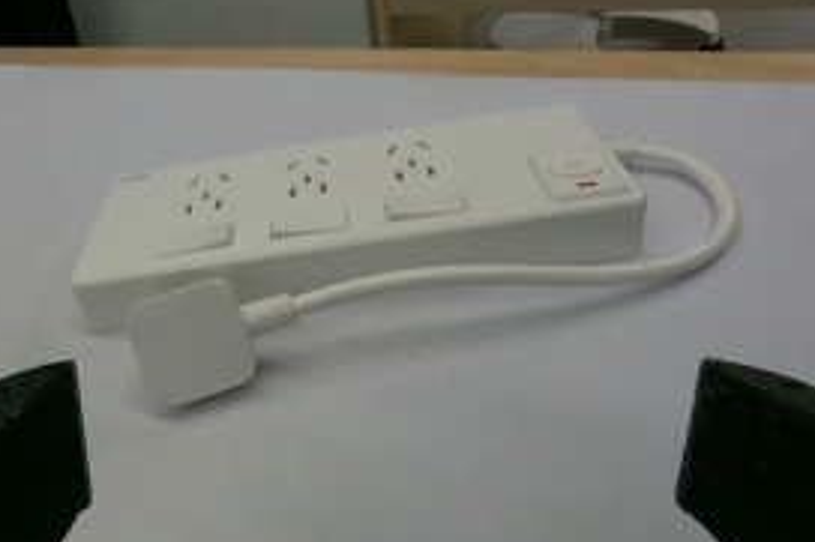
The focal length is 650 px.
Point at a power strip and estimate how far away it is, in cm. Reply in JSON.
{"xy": [489, 190], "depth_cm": 24.5}
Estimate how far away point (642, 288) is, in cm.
22.8
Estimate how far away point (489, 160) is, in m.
0.26
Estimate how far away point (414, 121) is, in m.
0.35
